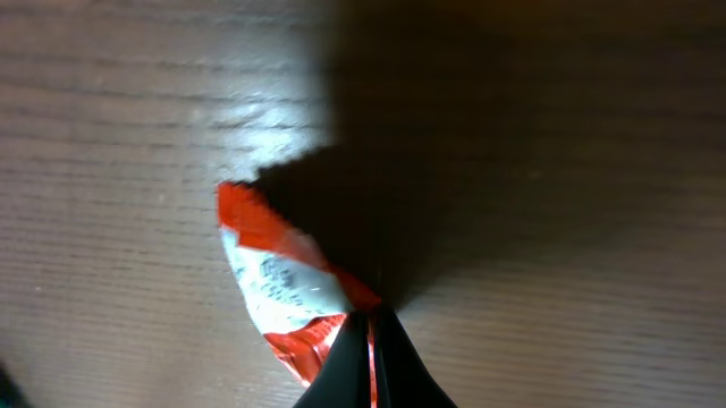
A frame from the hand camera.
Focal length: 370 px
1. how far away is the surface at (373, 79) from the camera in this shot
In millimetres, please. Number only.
63
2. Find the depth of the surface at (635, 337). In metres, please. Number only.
0.095
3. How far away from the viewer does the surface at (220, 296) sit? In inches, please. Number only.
4.0
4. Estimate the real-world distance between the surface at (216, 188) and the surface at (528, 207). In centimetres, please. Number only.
6.6
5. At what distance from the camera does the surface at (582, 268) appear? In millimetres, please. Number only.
83
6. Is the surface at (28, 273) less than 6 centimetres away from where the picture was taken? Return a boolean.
false
